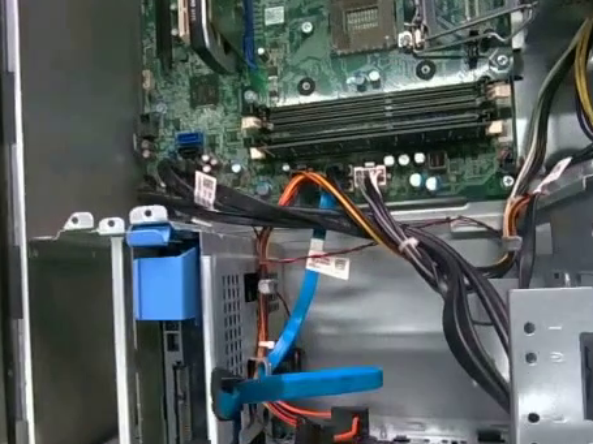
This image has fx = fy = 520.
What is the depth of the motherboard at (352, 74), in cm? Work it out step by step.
Physical size ≈ 24.4 cm
Opposite edges: (142, 74), (512, 74)
Size in the image = 512 − 142 = 370 px
Distance = focal length × physical size / size in the image = 520 × 24.4 / 370 = 34.3 cm
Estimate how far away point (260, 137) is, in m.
0.34
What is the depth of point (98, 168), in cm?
30.7
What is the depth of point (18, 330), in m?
0.22
